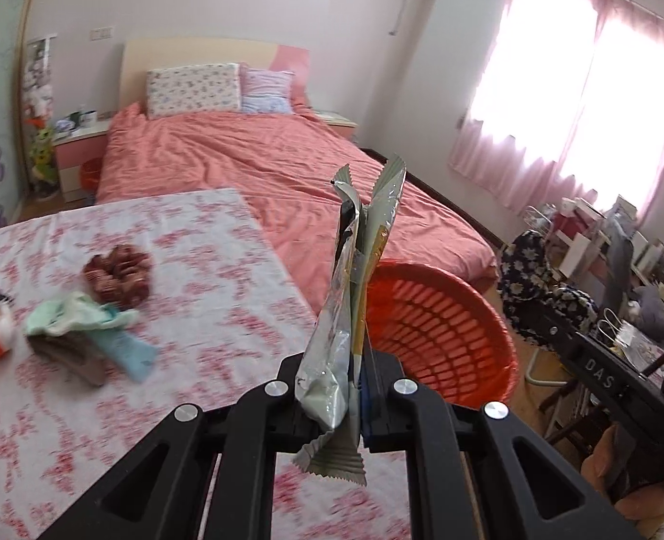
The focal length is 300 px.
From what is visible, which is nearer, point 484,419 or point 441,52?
point 484,419

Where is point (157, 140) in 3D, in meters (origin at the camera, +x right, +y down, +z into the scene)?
(-0.878, -0.632, 1.187)

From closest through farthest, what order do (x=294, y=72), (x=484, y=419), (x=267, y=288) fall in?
(x=484, y=419) < (x=267, y=288) < (x=294, y=72)

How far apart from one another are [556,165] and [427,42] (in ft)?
5.861

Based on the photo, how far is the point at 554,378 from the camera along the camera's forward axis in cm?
123.5

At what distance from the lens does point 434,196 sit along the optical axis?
2.704 meters

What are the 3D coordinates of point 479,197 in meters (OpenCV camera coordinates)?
(1.311, -0.633, 2.340)

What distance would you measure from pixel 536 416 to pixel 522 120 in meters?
2.111

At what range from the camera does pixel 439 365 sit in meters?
0.496

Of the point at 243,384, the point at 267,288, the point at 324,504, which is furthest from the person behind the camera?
the point at 267,288

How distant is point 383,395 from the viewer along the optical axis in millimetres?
76

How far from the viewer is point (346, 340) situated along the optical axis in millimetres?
83

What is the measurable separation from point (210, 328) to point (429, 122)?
2.894 meters

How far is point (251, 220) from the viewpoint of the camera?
0.426 meters

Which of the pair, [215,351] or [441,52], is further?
[441,52]

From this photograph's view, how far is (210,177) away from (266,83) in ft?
4.333

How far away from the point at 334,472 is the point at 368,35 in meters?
3.099

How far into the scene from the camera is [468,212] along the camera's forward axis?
2.469 m

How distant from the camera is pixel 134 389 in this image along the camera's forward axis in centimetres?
19.9

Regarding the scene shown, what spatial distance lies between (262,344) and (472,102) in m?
2.654

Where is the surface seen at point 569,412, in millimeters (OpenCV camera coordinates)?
(1186, 740, 998)

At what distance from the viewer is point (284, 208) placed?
0.972 metres

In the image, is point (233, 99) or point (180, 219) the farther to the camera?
point (233, 99)
